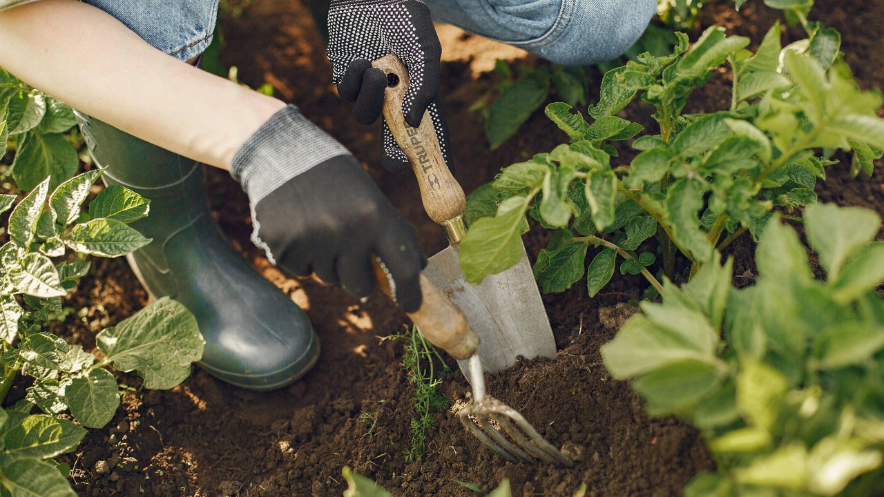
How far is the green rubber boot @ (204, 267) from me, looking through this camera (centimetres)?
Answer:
78 cm.
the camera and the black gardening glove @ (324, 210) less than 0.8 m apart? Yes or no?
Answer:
Yes.
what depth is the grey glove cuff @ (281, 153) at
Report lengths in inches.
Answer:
23 in.
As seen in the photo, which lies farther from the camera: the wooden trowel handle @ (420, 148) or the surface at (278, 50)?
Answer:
The surface at (278, 50).
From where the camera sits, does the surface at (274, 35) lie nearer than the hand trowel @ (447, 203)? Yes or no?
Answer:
No.
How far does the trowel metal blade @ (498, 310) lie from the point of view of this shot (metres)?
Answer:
0.70 m.
